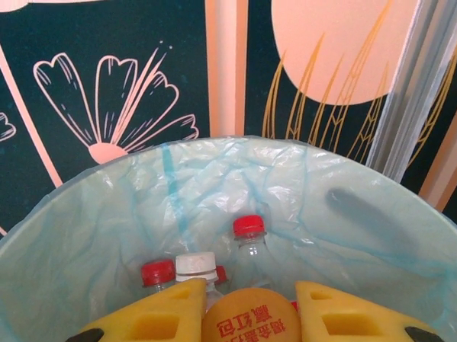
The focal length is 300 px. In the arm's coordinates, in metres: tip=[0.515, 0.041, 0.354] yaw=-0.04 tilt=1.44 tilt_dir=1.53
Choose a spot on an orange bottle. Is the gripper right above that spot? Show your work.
Orange bottle: pixel (252, 327)
Where the gripper would land: (250, 297)
Error right in the picture ~ 0.000 m
Error up in the picture ~ -0.015 m
Picture right, in the arm's axes = (cos(yaw), sin(yaw)) = (cos(-0.04), sin(-0.04)) = (0.999, -0.040)
Picture up, in the arm's axes = (-sin(yaw), cos(yaw)) = (0.040, 0.999)
Move = error right * picture right + error up * picture up = 0.000 * (0.999, -0.040) + (-0.015) * (0.040, 0.999) = (-0.001, -0.015) m
New position = tip + move = (0.515, 0.041) + (-0.001, -0.015) = (0.514, 0.026) m
Distance to move = sqrt((-0.001)**2 + (-0.015)**2) = 0.015 m
Lined up (within 0.02 m)? 0.015 < 0.02, so yes
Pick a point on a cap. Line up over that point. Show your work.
Cap: pixel (158, 272)
Where the gripper would land: (250, 297)
Error right in the picture ~ -0.075 m
Error up in the picture ~ 0.116 m
Picture right, in the arm's axes = (cos(yaw), sin(yaw)) = (cos(-0.04), sin(-0.04)) = (0.999, -0.040)
Picture up, in the arm's axes = (-sin(yaw), cos(yaw)) = (0.040, 0.999)
Move = error right * picture right + error up * picture up = -0.075 * (0.999, -0.040) + 0.116 * (0.040, 0.999) = (-0.070, 0.119) m
New position = tip + move = (0.515, 0.041) + (-0.070, 0.119) = (0.445, 0.160) m
Distance to move = sqrt((-0.070)**2 + 0.119**2) = 0.138 m
Lined up to begin with (within 0.02 m)? 0.138 >= 0.02, so no
